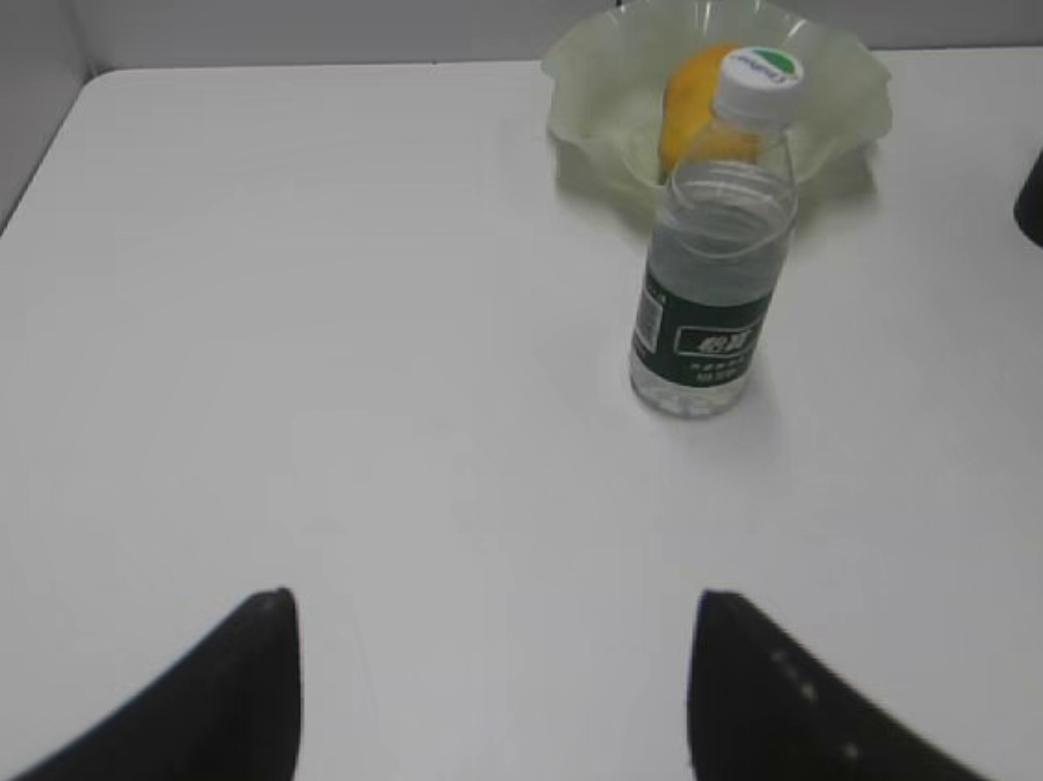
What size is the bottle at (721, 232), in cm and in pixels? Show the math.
True size ≈ 16.8 cm
Opposite edges: (676, 415), (768, 49)
Size in the image = √((768 - 676)² + (415 - 49)²) = 377 px
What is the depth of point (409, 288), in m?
0.516
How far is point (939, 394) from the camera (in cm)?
45.5
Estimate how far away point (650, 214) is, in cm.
55.5
